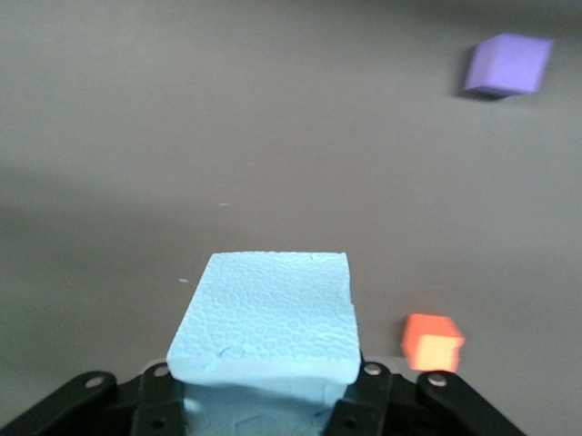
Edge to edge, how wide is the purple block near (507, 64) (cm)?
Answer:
~9.2 centimetres
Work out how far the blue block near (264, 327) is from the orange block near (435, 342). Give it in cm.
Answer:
~49.4 centimetres
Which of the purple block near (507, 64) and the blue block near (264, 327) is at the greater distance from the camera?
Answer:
the purple block
